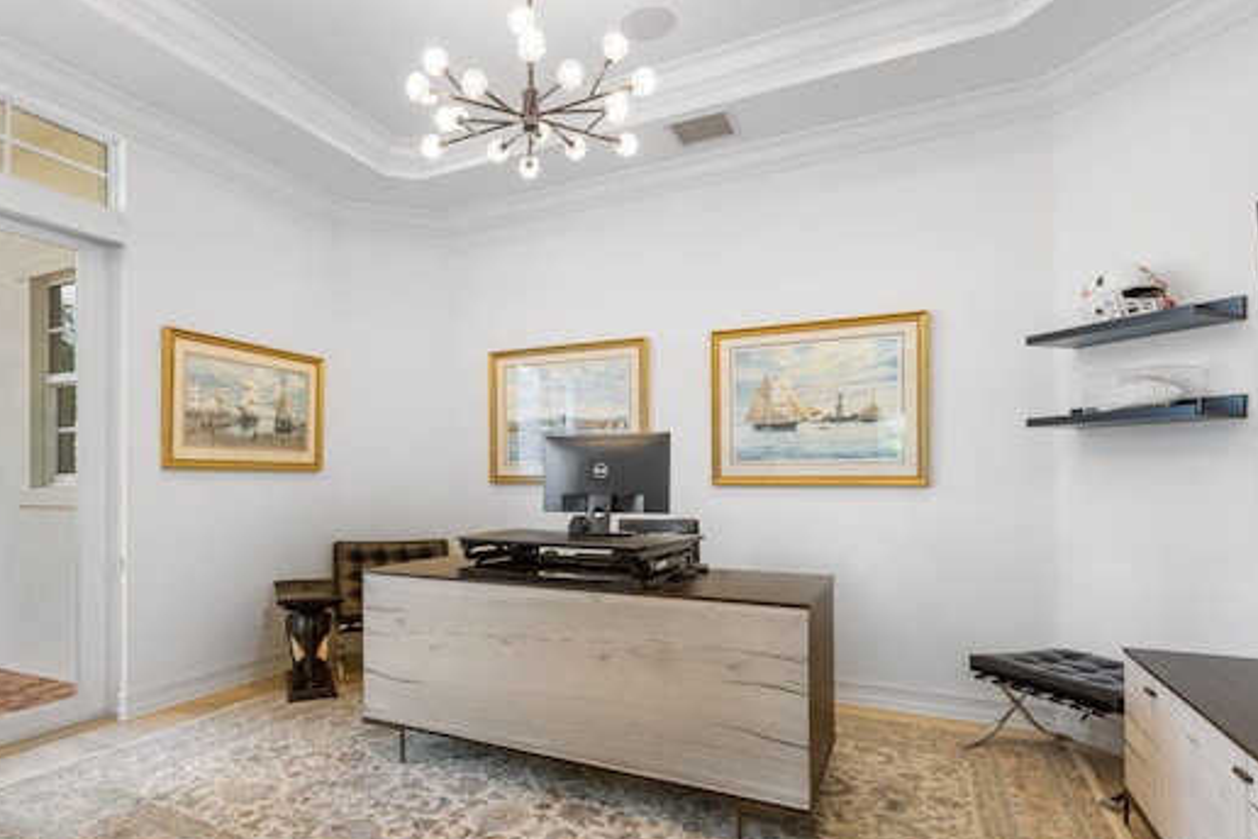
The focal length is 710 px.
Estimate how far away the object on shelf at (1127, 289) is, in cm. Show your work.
Opposite edges: (1081, 302), (1168, 284)
True span ≈ 37.2 cm
Span in pixels = √((1168 - 1081)² + (302 - 284)²) = 89 px
Depth = focal length × true span / span in pixels = 710 × 37.2 / 89 = 296.8 cm
